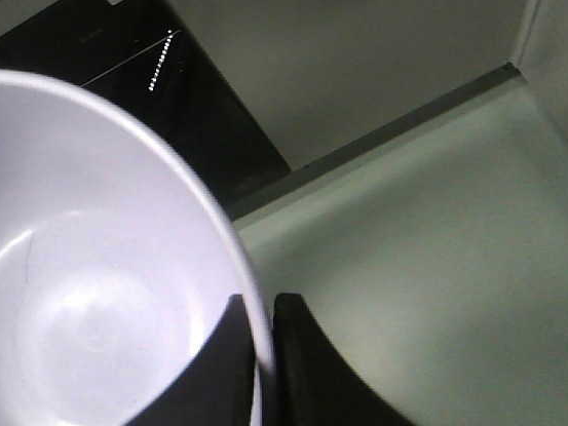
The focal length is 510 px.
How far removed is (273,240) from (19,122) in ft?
3.545

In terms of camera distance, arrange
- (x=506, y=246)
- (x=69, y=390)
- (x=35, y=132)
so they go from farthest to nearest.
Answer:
(x=506, y=246) → (x=69, y=390) → (x=35, y=132)

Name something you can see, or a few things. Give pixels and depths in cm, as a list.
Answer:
- bowl (74, 283): 15.8 cm

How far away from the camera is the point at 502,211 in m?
1.112

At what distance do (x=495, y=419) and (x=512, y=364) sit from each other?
0.110 m

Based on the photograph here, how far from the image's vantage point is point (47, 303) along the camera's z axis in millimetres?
159

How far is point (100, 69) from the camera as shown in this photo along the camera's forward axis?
2.127 ft

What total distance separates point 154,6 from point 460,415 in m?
0.906

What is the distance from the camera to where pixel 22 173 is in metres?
0.145

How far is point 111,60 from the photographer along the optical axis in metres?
0.643

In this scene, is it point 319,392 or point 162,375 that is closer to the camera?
point 319,392

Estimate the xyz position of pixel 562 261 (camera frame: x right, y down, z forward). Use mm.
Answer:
(567, 98, 1060)

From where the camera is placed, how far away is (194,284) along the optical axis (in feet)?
0.474

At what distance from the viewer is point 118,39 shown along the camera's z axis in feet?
2.065

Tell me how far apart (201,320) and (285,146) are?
0.880 metres

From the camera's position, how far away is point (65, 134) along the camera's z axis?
5.23 inches

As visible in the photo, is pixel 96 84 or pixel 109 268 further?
pixel 96 84

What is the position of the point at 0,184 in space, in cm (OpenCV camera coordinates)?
(-8.3, -0.8, 14.7)
